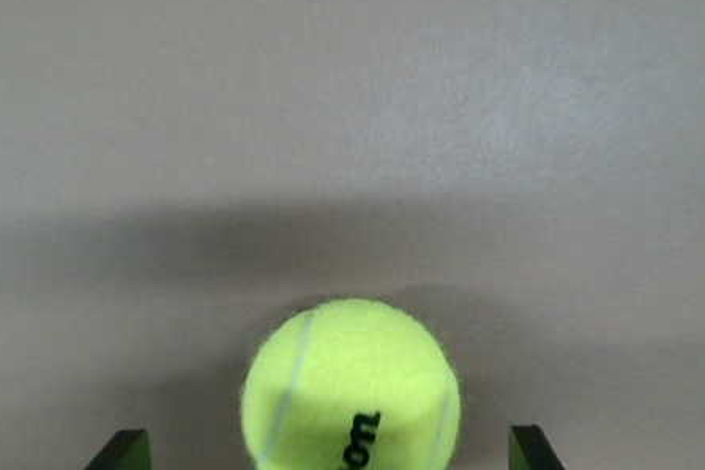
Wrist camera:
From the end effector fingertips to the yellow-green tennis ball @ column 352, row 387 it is 0.02 metres.
